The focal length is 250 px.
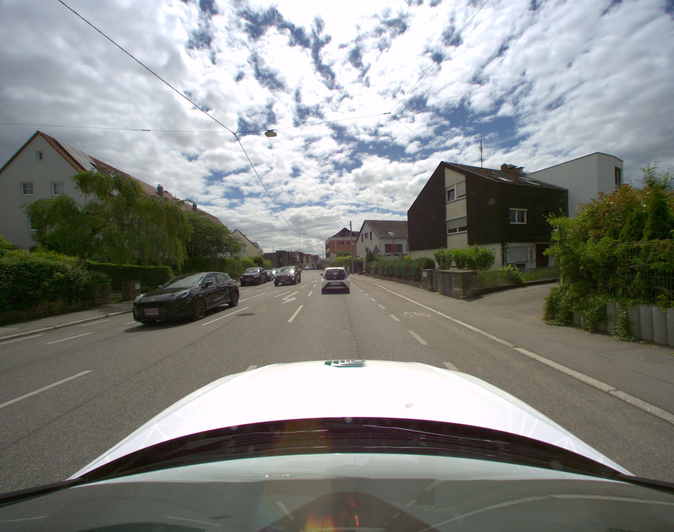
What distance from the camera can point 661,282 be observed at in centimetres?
419

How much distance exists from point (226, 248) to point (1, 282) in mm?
20346

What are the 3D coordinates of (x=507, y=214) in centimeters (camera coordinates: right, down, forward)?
(1175, -352, 1785)

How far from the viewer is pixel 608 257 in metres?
4.91

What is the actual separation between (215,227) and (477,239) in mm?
22830

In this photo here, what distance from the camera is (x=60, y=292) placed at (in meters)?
9.76

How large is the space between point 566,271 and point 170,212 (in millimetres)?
17068

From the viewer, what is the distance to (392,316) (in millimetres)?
7571

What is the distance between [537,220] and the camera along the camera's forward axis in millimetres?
19051

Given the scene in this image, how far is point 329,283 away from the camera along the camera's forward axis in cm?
1365

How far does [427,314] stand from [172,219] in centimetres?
1371

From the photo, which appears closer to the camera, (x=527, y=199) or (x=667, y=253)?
(x=667, y=253)

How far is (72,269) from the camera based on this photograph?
33.6 ft

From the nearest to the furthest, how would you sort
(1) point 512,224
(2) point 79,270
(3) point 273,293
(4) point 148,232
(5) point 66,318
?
(5) point 66,318 → (2) point 79,270 → (3) point 273,293 → (4) point 148,232 → (1) point 512,224

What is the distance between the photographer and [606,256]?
5083mm

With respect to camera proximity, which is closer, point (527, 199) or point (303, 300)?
point (303, 300)

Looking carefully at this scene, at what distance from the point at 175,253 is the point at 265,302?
1033 centimetres

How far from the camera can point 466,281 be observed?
10430 mm

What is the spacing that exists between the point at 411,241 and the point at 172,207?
21261mm

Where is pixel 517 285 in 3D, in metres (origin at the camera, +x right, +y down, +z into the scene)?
(8.51, 1.00, 12.22)

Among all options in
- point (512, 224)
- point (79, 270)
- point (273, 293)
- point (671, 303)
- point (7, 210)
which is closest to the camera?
point (671, 303)

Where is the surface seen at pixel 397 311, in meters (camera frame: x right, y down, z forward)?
(1.87, 1.54, 8.39)

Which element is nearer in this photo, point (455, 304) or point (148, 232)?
point (455, 304)
